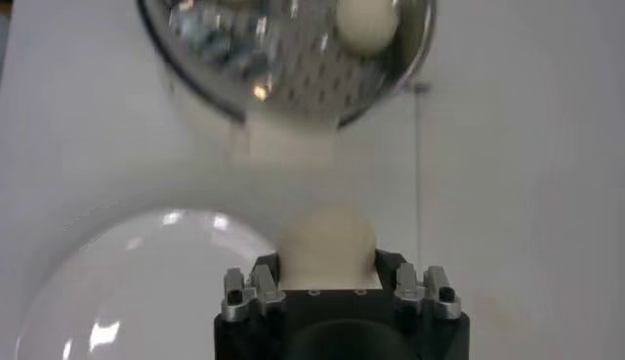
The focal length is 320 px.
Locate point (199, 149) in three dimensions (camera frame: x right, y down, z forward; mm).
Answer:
(-159, -51, 443)

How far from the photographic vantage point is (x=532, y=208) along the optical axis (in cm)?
39.4

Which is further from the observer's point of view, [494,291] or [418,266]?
[418,266]

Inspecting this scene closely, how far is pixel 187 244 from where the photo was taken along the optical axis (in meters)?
0.413

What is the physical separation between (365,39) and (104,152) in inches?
13.68

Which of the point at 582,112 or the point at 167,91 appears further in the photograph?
the point at 167,91

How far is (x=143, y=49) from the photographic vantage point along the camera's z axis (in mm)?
430

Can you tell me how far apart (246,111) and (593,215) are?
374 millimetres

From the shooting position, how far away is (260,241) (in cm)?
43.7

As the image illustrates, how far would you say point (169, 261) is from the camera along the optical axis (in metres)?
0.406

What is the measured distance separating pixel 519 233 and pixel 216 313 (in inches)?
15.91

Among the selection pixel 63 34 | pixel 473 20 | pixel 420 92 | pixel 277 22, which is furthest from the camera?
pixel 420 92

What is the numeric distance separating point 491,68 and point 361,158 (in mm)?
232

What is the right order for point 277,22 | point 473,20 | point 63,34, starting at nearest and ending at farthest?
1. point 277,22
2. point 63,34
3. point 473,20

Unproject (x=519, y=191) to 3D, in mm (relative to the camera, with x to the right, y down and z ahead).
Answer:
(263, 7, 411)

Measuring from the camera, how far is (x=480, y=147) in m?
0.469

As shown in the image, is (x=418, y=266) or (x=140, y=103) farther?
(x=418, y=266)

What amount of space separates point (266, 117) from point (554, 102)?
0.352 m

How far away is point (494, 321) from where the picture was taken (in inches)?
16.69

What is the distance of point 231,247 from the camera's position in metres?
0.429

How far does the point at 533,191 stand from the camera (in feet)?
1.298

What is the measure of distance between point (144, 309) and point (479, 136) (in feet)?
1.680

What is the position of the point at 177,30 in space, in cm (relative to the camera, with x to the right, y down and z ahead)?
(-13.2, -14.8, 30.6)
